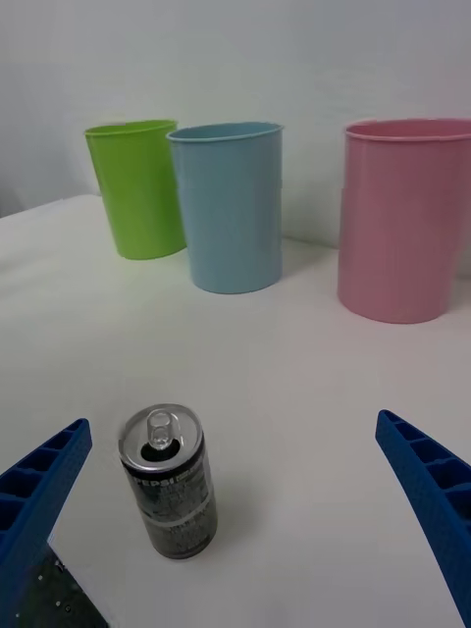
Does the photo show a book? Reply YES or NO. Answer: NO
how wide is the can seen at <170, 481>, more than 10 centimeters? Reply YES or NO. Answer: NO
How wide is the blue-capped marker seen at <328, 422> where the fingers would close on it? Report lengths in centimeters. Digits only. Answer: Not visible
